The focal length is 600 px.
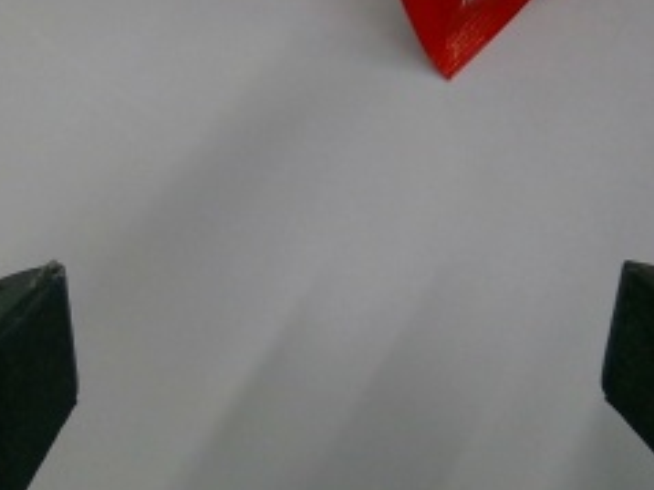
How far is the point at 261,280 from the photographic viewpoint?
0.154 m

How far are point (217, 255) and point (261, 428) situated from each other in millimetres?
47

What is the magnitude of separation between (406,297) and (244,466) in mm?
56

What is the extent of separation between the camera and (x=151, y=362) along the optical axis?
0.487 feet

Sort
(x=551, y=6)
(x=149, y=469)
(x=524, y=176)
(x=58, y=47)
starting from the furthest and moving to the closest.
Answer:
(x=58, y=47)
(x=551, y=6)
(x=524, y=176)
(x=149, y=469)

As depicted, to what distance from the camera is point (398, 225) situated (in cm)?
15.6

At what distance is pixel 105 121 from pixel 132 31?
3.7cm

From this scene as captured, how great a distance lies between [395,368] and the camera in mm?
141

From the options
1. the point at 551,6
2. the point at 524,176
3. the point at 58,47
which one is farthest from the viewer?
the point at 58,47

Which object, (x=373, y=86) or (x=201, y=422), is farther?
(x=373, y=86)

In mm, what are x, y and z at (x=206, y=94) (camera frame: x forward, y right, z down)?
(183, -38, -47)

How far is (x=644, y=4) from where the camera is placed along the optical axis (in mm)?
175

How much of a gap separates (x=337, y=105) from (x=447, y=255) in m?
0.056

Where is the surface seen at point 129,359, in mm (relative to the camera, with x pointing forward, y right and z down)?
(149, -51, 30)

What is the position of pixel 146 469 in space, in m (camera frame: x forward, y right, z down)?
(0.137, -0.043, 0.054)

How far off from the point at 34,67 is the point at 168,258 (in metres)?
0.096

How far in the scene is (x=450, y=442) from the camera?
13.2cm

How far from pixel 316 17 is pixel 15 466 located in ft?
0.521

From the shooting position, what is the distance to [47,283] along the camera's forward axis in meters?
0.085

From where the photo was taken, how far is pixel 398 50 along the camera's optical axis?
0.180 meters

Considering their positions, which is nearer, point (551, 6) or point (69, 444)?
point (69, 444)

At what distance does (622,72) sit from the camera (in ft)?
0.546

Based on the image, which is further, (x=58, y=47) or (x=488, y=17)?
(x=58, y=47)
